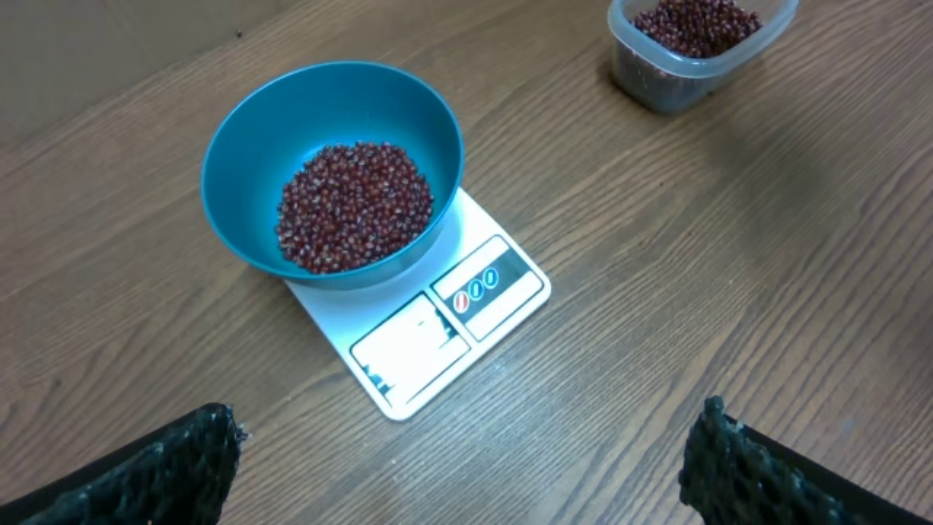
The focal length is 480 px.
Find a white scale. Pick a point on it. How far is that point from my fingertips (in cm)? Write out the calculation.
Where the fingertips would meet: pixel (463, 431), depth ~ 9.5 cm
White scale: pixel (413, 327), depth ~ 33.9 cm
Ahead = object depth - fingertip depth = 33.9 - 9.5 = 24.4 cm
Right of the fingertips ~ -3.8 cm
Down from the fingertips ~ 1.2 cm
Total distance = sqrt(ahead**2 + right**2 + down**2) = sqrt(24.4**2 + (-3.8)**2 + 1.2**2) = 24.7 cm
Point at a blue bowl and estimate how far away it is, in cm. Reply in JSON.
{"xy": [341, 102], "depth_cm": 35.9}
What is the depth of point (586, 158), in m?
0.423
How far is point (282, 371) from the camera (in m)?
0.347
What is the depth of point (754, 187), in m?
0.405
